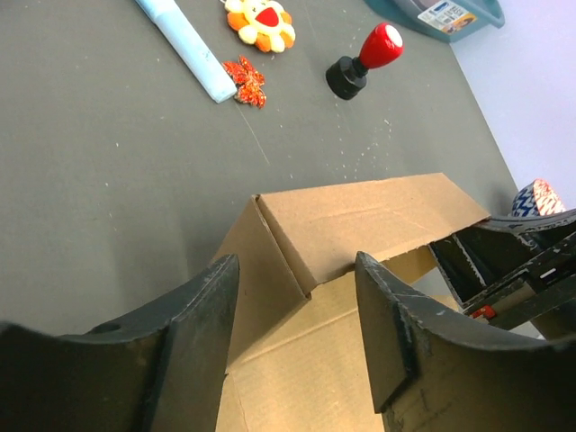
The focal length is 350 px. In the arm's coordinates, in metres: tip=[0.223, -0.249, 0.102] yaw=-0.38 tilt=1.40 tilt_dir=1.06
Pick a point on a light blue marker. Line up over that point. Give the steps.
Light blue marker: at (163, 13)
Where the gripper would land: (294, 261)
Offset right in the picture ≈ -0.070 m
Offset up in the picture ≈ 0.195 m
Picture right, in the arm's axes = (cos(yaw), sin(yaw)) = (cos(-0.38), sin(-0.38)) = (0.929, -0.371)
Picture up, in the arm's axes = (-sin(yaw), cos(yaw)) = (0.371, 0.929)
Move = offset right · picture right + offset up · picture up = -0.070 · (0.929, -0.371) + 0.195 · (0.371, 0.929) = (0.007, 0.207) m
Goal = tip + move = (0.223, -0.249) + (0.007, 0.207) = (0.230, -0.042) m
Distance to move = √(0.007² + 0.207²) = 0.207 m
Lined up before moving (within 0.02 m)? 0.207 ≥ 0.02, so no
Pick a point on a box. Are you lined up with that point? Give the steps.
Box: at (297, 377)
Where the gripper would land: (294, 261)
Offset right in the picture ≈ 0.064 m
Offset up in the picture ≈ -0.039 m
Picture right, in the arm's axes = (cos(yaw), sin(yaw)) = (cos(-0.38), sin(-0.38)) = (0.929, -0.371)
Picture up, in the arm's axes = (-sin(yaw), cos(yaw)) = (0.371, 0.929)
Move = offset right · picture right + offset up · picture up = 0.064 · (0.929, -0.371) + (-0.039) · (0.371, 0.929) = (0.045, -0.060) m
Goal = tip + move = (0.223, -0.249) + (0.045, -0.060) = (0.268, -0.309) m
Distance to move = √(0.045² + (-0.060)²) = 0.075 m
Lined up (within 0.02 m)? 0.075 ≥ 0.02, so no
